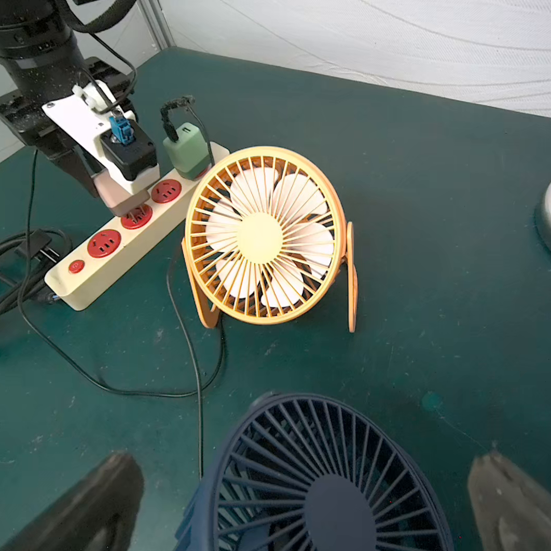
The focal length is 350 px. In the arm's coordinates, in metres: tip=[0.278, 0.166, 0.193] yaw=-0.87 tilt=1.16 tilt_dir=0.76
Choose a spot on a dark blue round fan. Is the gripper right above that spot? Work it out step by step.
Dark blue round fan: pixel (328, 512)
Going straight down, the gripper lands at: (322, 521)
Offset right in the picture ~ 0.003 m
Offset up in the picture ~ 0.003 m
Picture right, in the arm's axes = (cos(yaw), sin(yaw)) = (cos(-0.87), sin(-0.87)) = (0.645, -0.764)
Picture up, in the arm's axes = (-sin(yaw), cos(yaw)) = (0.764, 0.645)
Move = offset right * picture right + offset up * picture up = 0.003 * (0.645, -0.764) + 0.003 * (0.764, 0.645) = (0.004, 0.000) m
Goal = tip + move = (0.278, 0.166) + (0.004, 0.000) = (0.282, 0.166) m
Length of the move = sqrt(0.004**2 + 0.000**2) = 0.004 m
Lined up (within 0.02 m)? 0.004 < 0.02, so yes
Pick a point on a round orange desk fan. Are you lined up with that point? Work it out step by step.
Round orange desk fan: pixel (263, 236)
Going straight down, the gripper lands at: (322, 521)
Offset right in the picture ~ -0.041 m
Offset up in the picture ~ 0.187 m
Picture right, in the arm's axes = (cos(yaw), sin(yaw)) = (cos(-0.87), sin(-0.87)) = (0.645, -0.764)
Picture up, in the arm's axes = (-sin(yaw), cos(yaw)) = (0.764, 0.645)
Move = offset right * picture right + offset up * picture up = -0.041 * (0.645, -0.764) + 0.187 * (0.764, 0.645) = (0.116, 0.152) m
Goal = tip + move = (0.278, 0.166) + (0.116, 0.152) = (0.394, 0.318) m
Length of the move = sqrt(0.116**2 + 0.152**2) = 0.191 m
Lined up (within 0.02 m)? 0.191 >= 0.02, so no
